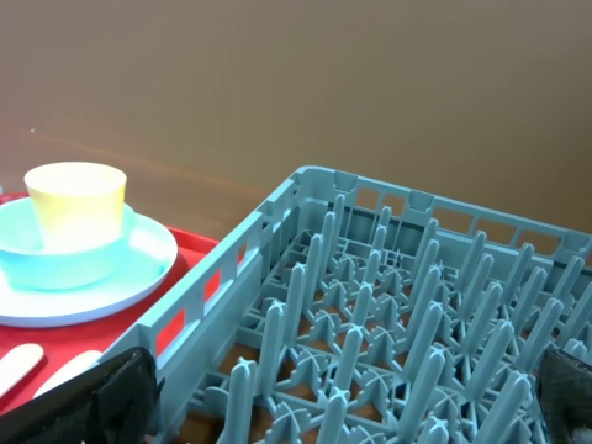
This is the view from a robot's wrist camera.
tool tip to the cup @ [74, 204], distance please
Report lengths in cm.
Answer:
approximately 32.8cm
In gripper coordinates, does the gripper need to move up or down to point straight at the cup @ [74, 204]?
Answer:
down
